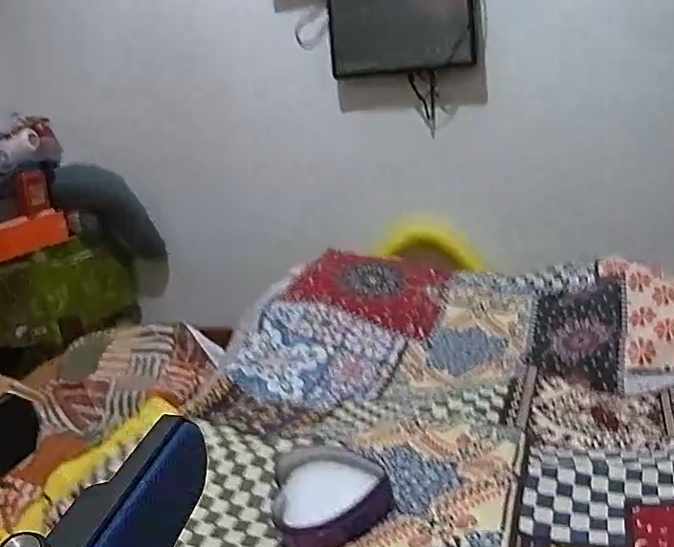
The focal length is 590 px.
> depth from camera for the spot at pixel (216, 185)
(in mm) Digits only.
1844
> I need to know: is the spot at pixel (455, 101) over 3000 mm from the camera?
no
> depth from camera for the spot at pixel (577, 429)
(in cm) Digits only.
54.5
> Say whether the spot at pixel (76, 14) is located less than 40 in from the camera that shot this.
no
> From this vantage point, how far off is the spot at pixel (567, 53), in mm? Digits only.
1380
